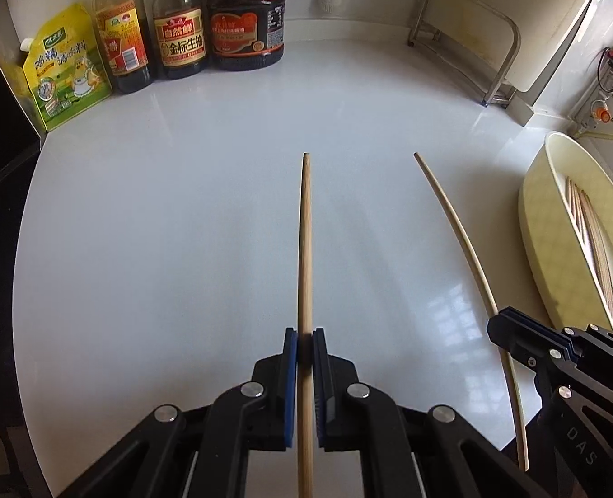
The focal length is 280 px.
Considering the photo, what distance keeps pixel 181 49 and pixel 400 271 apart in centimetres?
35.9

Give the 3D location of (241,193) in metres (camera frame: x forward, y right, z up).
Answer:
(0.215, -0.052, 0.045)

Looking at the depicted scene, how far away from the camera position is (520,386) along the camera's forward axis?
160 mm

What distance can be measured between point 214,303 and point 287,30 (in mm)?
433

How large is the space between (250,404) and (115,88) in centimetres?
45.6

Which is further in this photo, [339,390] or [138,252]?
[138,252]

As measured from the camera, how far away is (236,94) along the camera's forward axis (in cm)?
28.1

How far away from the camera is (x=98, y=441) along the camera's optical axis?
0.12 meters

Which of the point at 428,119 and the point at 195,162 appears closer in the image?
the point at 195,162

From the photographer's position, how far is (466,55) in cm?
37.5

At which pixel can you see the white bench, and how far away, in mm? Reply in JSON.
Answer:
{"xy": [169, 235], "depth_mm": 194}

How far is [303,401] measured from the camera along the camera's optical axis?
0.336ft

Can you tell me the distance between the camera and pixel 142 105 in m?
0.27

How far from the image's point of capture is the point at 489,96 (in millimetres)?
324

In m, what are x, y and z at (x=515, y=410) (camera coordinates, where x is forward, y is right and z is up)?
(0.110, 0.128, -0.094)

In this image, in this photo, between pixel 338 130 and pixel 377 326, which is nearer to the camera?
pixel 377 326

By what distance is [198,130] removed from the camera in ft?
0.81

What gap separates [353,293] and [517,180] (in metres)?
0.28
